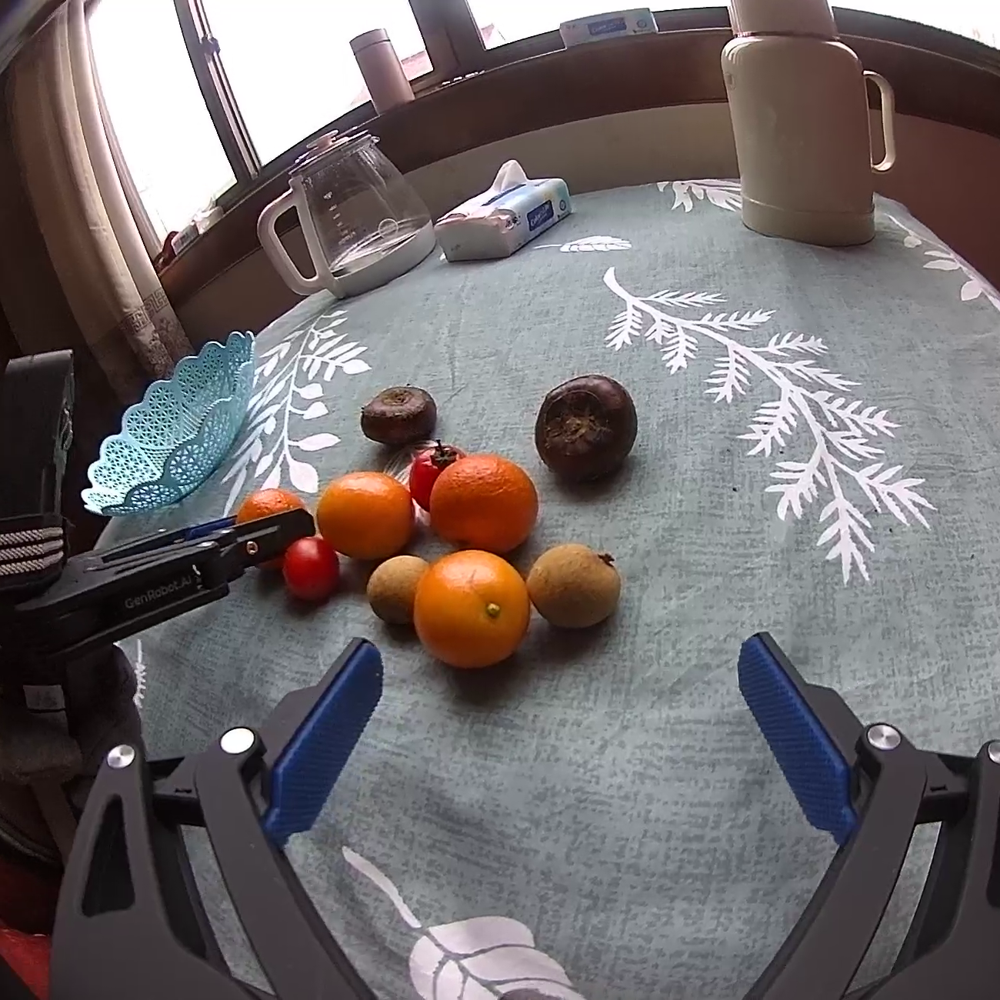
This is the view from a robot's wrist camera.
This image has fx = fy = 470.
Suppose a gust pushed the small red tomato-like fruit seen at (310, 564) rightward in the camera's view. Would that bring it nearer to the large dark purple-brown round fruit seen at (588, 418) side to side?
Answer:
yes
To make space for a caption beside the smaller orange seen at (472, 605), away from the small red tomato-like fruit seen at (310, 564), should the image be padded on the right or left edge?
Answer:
right
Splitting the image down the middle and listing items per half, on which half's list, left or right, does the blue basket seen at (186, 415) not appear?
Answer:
right
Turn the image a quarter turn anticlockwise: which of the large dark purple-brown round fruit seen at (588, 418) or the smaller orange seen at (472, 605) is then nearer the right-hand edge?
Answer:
the smaller orange
